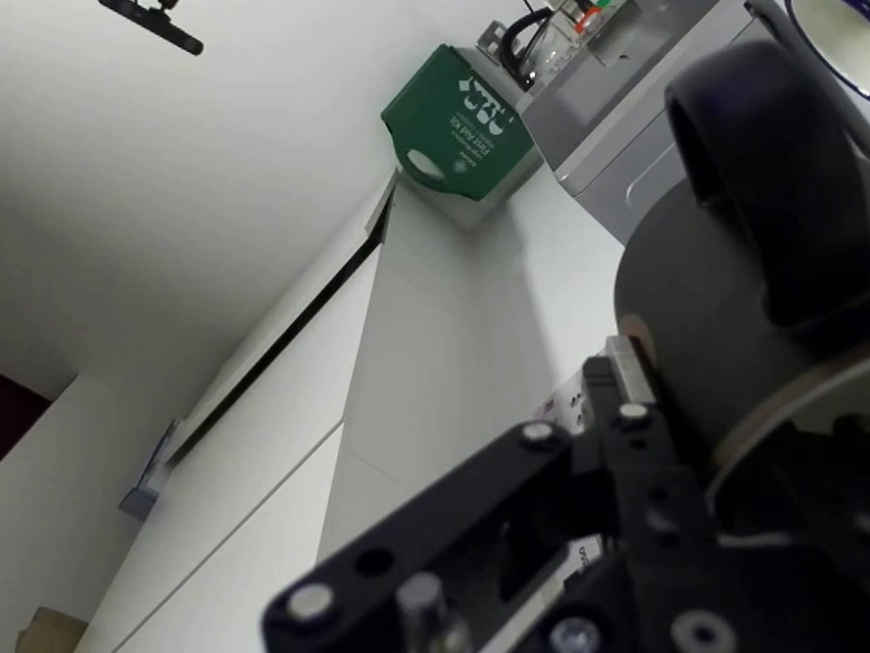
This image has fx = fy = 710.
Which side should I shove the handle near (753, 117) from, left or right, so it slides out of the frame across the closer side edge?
Left.
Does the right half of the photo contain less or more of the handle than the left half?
More.
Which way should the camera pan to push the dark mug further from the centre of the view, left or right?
Left.
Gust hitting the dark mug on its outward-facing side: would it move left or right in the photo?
Left.
